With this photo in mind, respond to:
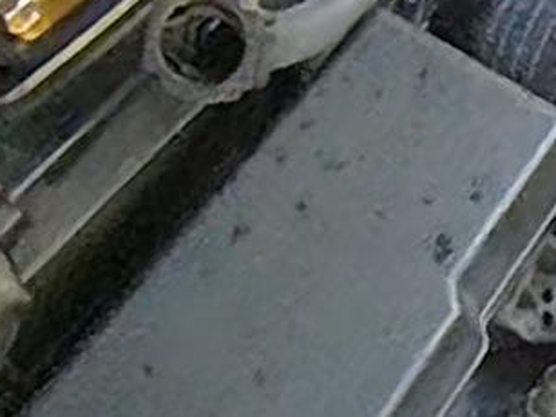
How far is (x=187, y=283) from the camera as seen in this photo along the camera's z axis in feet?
0.771

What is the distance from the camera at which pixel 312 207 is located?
0.242 m

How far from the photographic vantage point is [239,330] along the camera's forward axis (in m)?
0.230

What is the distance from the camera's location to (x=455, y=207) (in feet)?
0.787

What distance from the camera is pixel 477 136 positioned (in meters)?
0.247

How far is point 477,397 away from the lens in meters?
0.336

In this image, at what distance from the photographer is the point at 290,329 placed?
230 millimetres

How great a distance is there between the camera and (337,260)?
237 millimetres

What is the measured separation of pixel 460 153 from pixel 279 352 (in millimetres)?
64

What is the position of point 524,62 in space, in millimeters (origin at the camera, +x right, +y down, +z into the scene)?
(98, -58, 408)

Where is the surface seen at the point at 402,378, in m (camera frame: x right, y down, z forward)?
(0.027, 0.036, 0.227)

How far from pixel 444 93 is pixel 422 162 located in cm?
2.0

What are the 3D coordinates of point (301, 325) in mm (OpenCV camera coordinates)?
(5, 25, 230)

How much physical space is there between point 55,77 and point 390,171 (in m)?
0.081

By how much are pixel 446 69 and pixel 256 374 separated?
89mm

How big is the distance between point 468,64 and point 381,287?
0.063 meters

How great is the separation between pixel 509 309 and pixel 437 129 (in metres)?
0.112

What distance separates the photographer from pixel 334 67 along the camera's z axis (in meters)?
0.257
